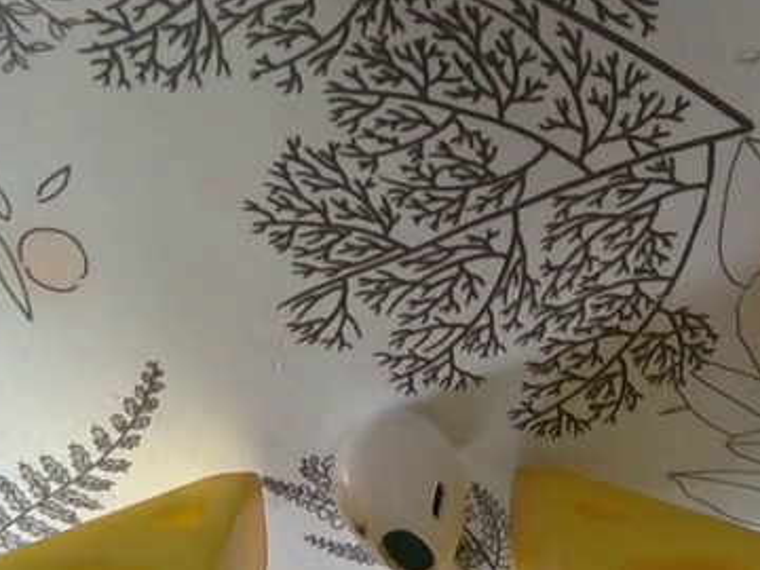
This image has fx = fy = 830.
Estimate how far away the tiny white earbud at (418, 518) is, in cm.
8.9
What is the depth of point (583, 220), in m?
0.079
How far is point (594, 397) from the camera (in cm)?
8.9
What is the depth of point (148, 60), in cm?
7.3
